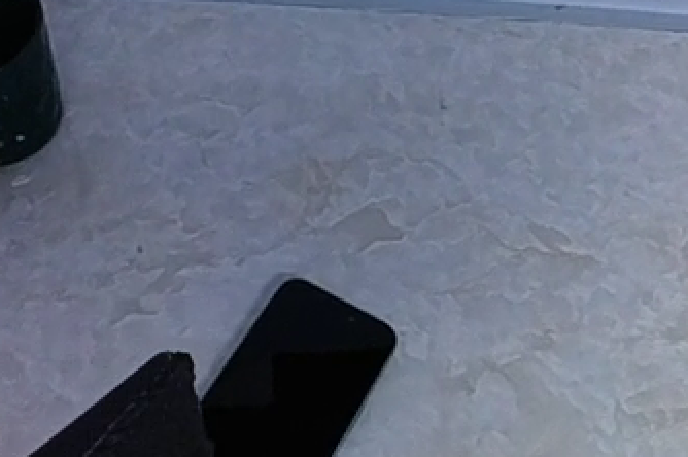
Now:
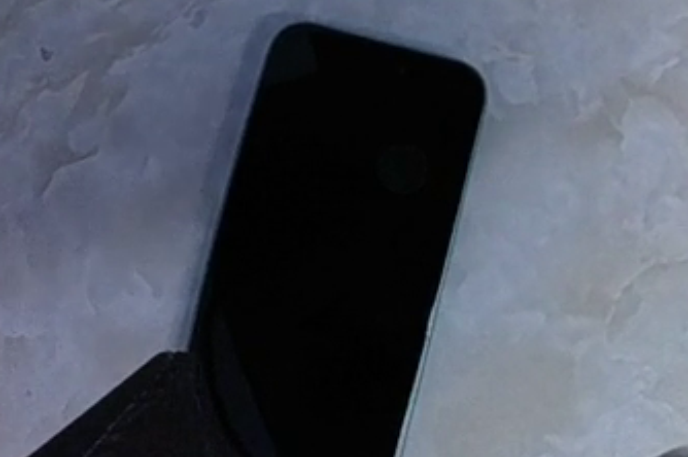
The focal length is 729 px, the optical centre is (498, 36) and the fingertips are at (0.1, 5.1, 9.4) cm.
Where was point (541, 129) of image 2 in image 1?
[424, 375]
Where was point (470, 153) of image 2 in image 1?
[377, 376]
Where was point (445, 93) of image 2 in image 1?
[372, 337]
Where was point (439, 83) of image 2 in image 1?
[370, 330]
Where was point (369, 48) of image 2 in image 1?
[336, 303]
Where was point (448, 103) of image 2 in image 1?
[371, 343]
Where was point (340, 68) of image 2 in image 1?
[316, 309]
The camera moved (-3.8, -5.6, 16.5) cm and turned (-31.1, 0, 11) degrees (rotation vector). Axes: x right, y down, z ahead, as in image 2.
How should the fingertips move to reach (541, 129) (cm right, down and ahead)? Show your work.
Same point in image 1: (424, 375)
Lens distortion: too large to triangulate
Estimated depth ≈ 23.6 cm
Right of the camera = (x - centre x) × depth / focal length = (541 - 498) × 23.6 / 729 = 1.4 cm
Down from the camera = (y - centre y) × depth / focal length = (129 - 36) × 23.6 / 729 = 3.0 cm
Offset = (right, down, depth) - fingertips = (1.4, 3.0, 23.6) - (0.1, 5.1, 9.4) = (1.3, -2.1, 14.2) cm
Would the fingertips close on that exact spot? no
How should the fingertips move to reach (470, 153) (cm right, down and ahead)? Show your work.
Same point in image 1: (377, 376)
Lens distortion: too large to triangulate
Estimated depth ≈ 22.3 cm
Right of the camera = (x - centre x) × depth / focal length = (470 - 498) × 22.3 / 729 = -0.9 cm
Down from the camera = (y - centre y) × depth / focal length = (153 - 36) × 22.3 / 729 = 3.6 cm
Offset = (right, down, depth) - fingertips = (-0.9, 3.6, 22.3) - (0.1, 5.1, 9.4) = (-1.0, -1.5, 12.9) cm
Would the fingertips close on that exact spot? no
